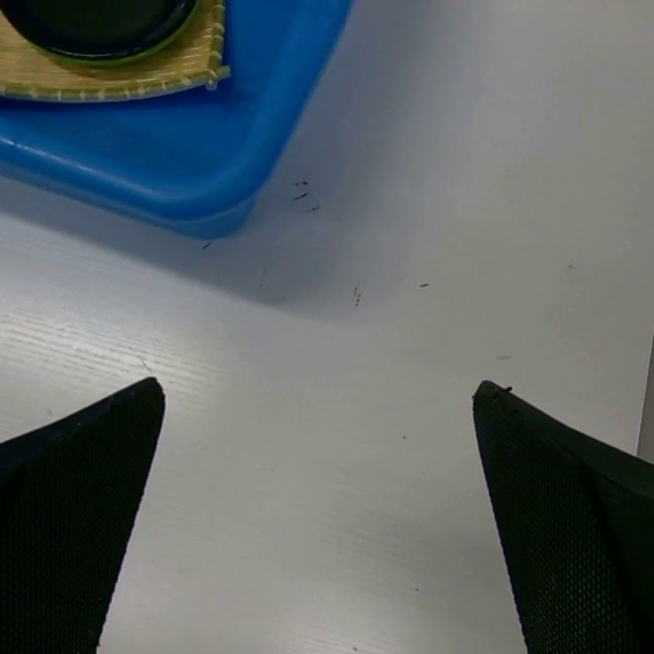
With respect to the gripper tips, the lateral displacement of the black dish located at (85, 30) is 18.0 cm to the left.
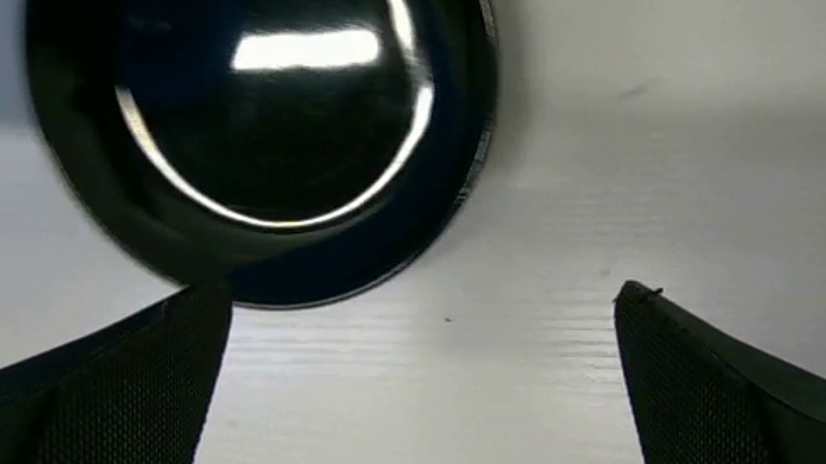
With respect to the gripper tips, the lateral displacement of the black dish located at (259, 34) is 5.2 cm to the left.
